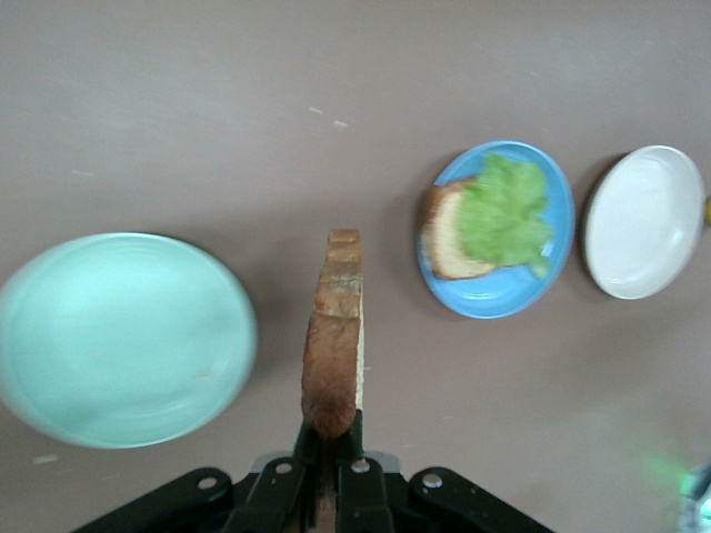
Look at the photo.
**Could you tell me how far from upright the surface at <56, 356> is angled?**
77°

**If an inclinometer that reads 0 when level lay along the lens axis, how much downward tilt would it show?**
67°

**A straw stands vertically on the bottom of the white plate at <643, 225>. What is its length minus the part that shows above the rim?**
1.5 cm

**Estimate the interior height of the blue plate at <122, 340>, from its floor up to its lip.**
1.3 cm

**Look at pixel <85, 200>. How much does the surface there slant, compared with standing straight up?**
90°

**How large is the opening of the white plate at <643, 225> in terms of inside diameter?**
19.4 cm

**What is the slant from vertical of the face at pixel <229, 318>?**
74°

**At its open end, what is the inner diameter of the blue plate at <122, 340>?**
18.9 cm

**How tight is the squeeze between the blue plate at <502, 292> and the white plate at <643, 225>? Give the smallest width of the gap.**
2.1 cm

